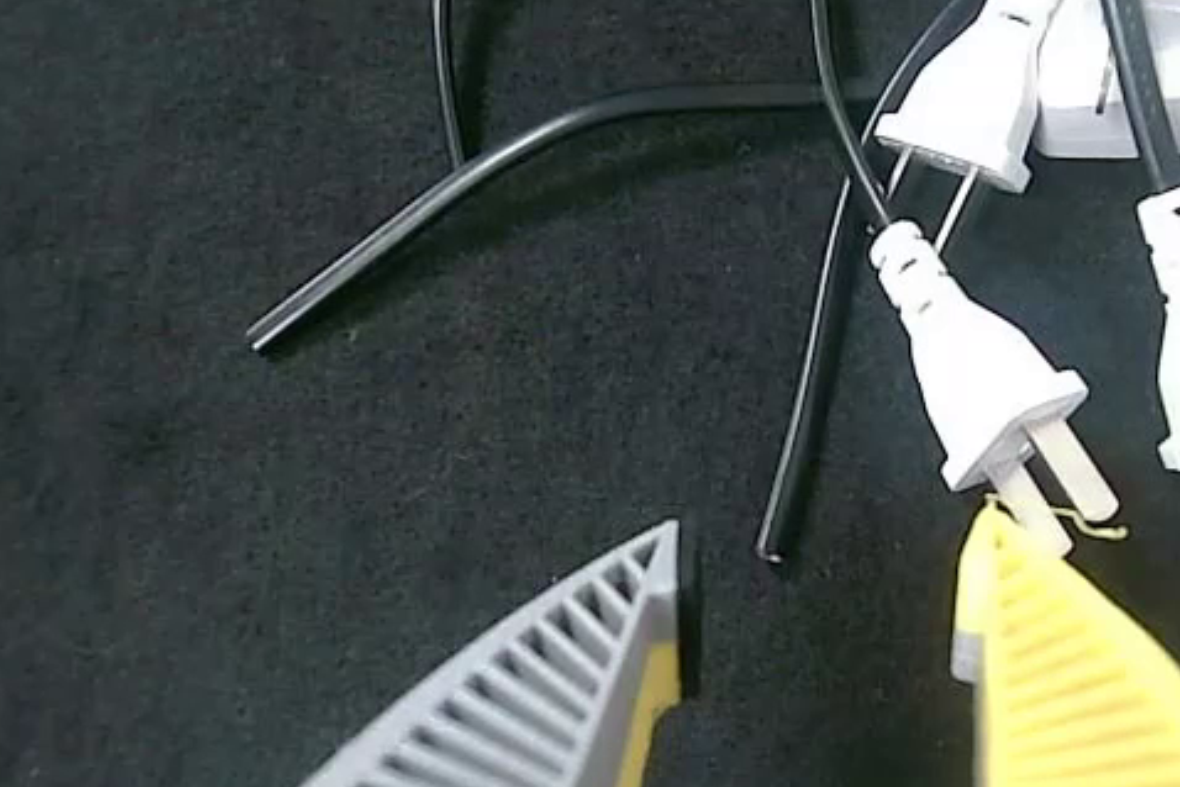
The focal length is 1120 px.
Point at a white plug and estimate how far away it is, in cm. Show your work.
Position in the image: (998, 400)
Edge pixels: (925, 406), (1050, 365)
Span in the image = sqrt((1050 - 925)^2 + (406 - 365)^2) = 132 px
Actual span: about 1.8 cm
Depth = focal length * actual span / span in the image = 1120 * 1.8 / 132 = 15.3 cm
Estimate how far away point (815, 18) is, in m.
0.192
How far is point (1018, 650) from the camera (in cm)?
10.7
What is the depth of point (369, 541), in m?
0.169
